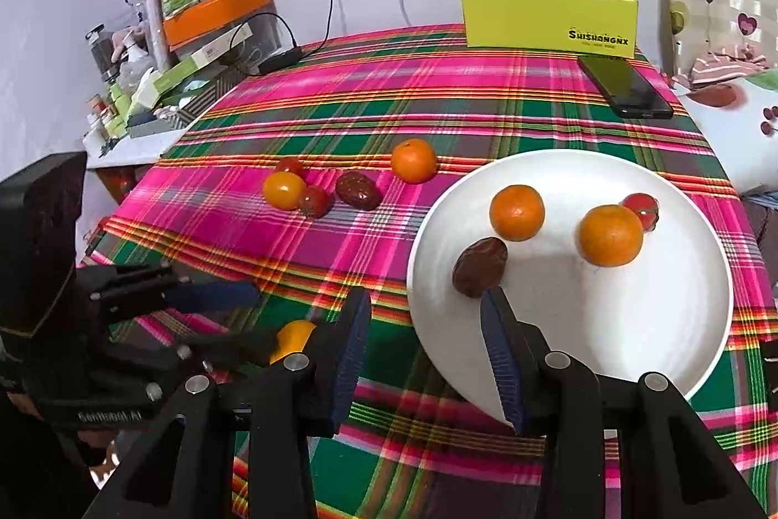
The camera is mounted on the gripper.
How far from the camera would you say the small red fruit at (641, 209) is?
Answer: 18.6 cm
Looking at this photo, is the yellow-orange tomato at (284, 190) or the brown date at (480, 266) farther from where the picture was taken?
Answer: the yellow-orange tomato
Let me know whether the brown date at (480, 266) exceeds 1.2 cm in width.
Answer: yes
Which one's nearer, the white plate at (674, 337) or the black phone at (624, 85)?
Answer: the white plate
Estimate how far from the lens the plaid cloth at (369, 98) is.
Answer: 41.2 cm
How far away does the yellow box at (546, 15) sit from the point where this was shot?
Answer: 41.5 cm
